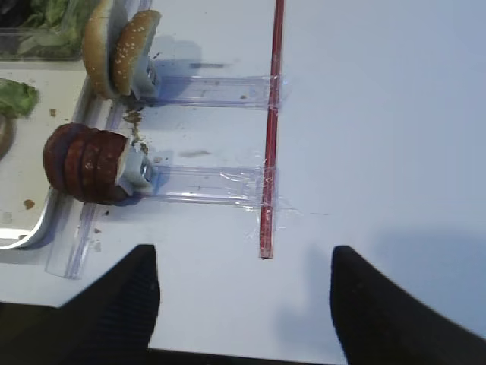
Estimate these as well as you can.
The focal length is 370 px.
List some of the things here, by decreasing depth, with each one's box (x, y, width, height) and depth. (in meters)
clear plastic rail: [140, 76, 140, 34]; 0.393 m
green lettuce leaf: [0, 78, 39, 40]; 0.392 m
clear plastic container: [0, 0, 99, 60]; 0.390 m
white tray: [0, 62, 86, 187]; 0.359 m
red strip: [260, 0, 24, 259]; 0.335 m
sesame burger bun: [112, 10, 49, 86]; 0.318 m
sesame burger bun: [83, 0, 45, 99]; 0.310 m

